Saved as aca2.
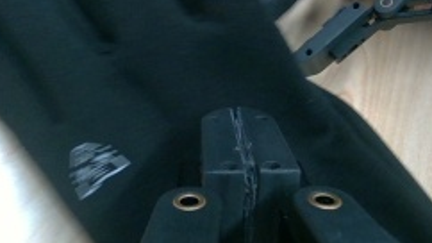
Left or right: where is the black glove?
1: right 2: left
2
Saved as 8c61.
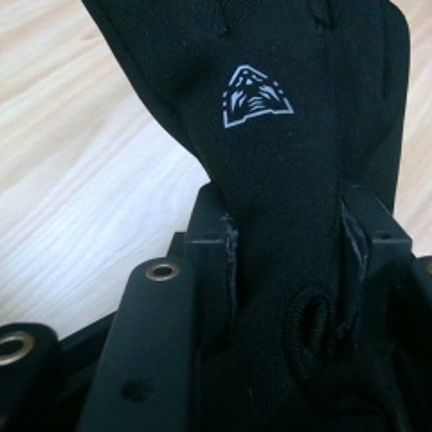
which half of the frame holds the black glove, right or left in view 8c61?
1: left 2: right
2
